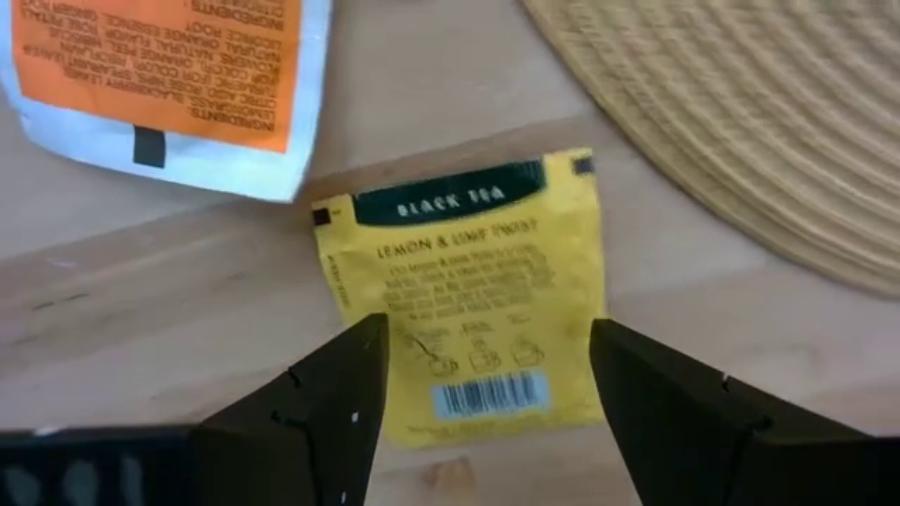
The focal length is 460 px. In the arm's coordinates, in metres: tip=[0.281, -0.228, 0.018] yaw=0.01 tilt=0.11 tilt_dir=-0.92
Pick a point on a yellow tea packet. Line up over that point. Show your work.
Yellow tea packet: pixel (464, 294)
Where the gripper would land: (492, 323)
Offset right in the image ≈ -0.007 m
Offset up in the image ≈ 0.008 m
Image right, in the arm's axes = (cos(yaw), sin(yaw)) = (cos(0.01), sin(0.01)) = (1.000, 0.010)
Image up, in the arm's axes = (-sin(yaw), cos(yaw)) = (-0.010, 1.000)
Move = offset right × image right + offset up × image up = -0.007 × (1.000, 0.010) + 0.008 × (-0.010, 1.000) = (-0.007, 0.008) m
Goal = tip + move = (0.281, -0.228) + (-0.007, 0.008) = (0.274, -0.220) m
Distance to move = √((-0.007)² + 0.008²) = 0.011 m
Already lined up (within 0.02 m)? 0.011 < 0.02, so yes
